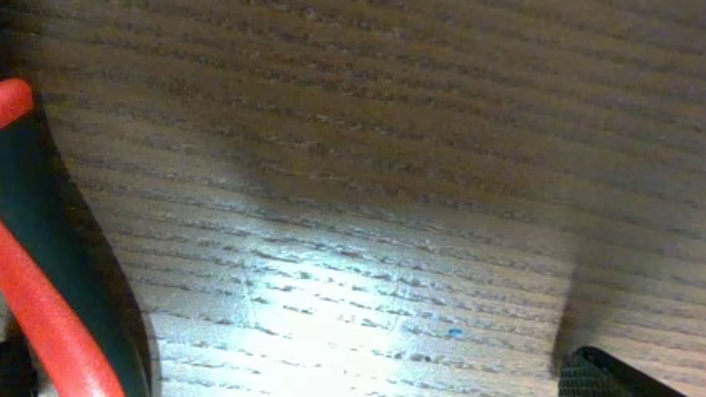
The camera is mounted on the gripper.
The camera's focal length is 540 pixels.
Q1. Say the depth of pixel x=402, y=145.
A1. The camera is 3.2 in from pixel x=402, y=145.

Q2. which one is more distant pixel x=560, y=266 or pixel x=412, y=7
A2. The more distant is pixel x=560, y=266.

Q3. Pixel x=658, y=384 and pixel x=82, y=44: distance?
A3. The distance is about 3.8 in.

Q4. Work out how far pixel x=645, y=14 is from the camera's viewpoint.
A4. 3.1 in or so.

Q5. Judge whether pixel x=572, y=108 lies more than 2 in away from the camera.
A5. yes

Q6. How far does pixel x=82, y=44 lie from the point of view of this shot?
A6. Looks like 2.8 in.

Q7. How far is pixel x=658, y=384 from me, looking through this camera?
A7. It's about 3.3 in away.

